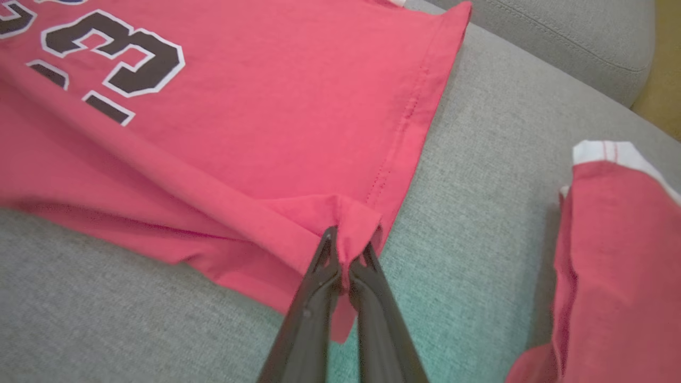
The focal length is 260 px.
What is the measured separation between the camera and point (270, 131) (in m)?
0.14

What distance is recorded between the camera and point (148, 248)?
0.11 m

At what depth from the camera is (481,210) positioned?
14.4cm

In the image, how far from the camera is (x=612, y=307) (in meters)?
0.10

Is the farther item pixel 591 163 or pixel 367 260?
pixel 591 163

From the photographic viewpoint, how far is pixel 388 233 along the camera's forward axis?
125 millimetres

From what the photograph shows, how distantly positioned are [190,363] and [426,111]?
169 mm

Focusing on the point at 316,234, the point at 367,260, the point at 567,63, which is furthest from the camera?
the point at 567,63

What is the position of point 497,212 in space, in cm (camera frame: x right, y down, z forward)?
(8.7, 0.0, 14.5)

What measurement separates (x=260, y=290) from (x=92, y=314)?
0.07m

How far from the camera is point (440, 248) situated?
133mm

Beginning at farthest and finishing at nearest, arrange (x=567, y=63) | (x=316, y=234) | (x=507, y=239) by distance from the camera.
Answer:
(x=567, y=63), (x=507, y=239), (x=316, y=234)

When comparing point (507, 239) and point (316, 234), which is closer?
point (316, 234)

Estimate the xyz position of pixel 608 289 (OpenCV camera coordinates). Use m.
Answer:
(0.108, 0.031, 0.101)

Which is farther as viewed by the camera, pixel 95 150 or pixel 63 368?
pixel 95 150

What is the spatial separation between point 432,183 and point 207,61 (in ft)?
0.47

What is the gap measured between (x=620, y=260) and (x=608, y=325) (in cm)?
2.8

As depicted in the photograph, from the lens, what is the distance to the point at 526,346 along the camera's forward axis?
12.4cm

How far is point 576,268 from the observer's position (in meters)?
0.11

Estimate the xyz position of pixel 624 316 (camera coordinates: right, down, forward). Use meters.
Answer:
(0.113, 0.042, 0.099)

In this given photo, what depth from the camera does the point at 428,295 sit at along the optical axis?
125mm

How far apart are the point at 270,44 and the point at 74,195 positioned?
0.13 m

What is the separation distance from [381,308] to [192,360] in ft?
0.29
